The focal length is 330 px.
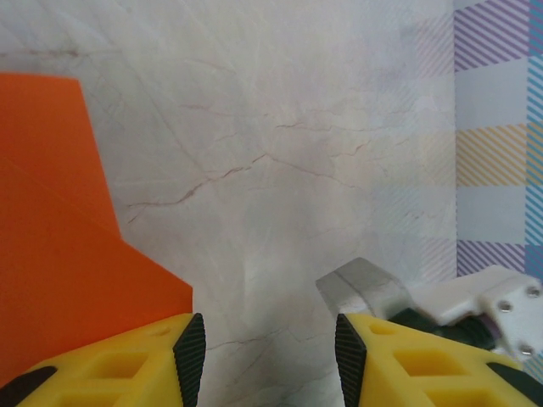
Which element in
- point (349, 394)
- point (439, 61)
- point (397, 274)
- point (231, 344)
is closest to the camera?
point (349, 394)

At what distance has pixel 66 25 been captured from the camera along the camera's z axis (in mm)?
88

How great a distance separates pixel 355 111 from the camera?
0.22 metres

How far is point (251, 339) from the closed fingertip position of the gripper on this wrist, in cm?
6.0

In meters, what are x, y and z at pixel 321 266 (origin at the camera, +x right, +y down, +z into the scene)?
(0.031, 0.035, 0.190)

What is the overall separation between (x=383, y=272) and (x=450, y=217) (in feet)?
1.26

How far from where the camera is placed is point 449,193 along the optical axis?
0.43m

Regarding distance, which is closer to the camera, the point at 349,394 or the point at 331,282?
the point at 349,394

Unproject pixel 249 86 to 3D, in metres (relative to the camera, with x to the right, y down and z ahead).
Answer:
(-0.007, -0.050, 0.142)

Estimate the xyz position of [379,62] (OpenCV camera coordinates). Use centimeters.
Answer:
(8.5, -10.7, 24.8)

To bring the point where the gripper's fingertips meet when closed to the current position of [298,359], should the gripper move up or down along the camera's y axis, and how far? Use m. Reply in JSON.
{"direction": "down", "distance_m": 0.047}

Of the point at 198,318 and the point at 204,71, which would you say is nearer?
the point at 198,318

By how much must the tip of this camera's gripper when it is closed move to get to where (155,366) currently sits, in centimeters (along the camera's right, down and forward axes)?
(-2.2, -0.5, -3.1)

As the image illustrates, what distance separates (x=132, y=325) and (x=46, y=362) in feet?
0.07

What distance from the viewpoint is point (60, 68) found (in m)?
0.09

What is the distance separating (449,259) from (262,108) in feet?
1.29

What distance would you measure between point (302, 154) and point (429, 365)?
0.12 metres

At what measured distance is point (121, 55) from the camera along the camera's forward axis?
0.10m

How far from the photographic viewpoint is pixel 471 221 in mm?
513

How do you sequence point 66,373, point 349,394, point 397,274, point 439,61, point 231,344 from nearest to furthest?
point 66,373 → point 349,394 → point 231,344 → point 397,274 → point 439,61

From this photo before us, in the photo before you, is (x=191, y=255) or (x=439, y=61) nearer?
(x=191, y=255)

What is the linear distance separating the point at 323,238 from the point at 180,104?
0.370ft

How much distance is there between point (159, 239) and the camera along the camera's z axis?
111 mm

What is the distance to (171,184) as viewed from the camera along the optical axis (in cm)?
11.4

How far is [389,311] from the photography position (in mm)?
104

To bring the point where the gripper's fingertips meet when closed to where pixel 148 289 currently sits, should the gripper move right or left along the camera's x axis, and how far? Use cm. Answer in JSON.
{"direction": "left", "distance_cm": 3.1}

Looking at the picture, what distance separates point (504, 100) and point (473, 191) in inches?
5.26
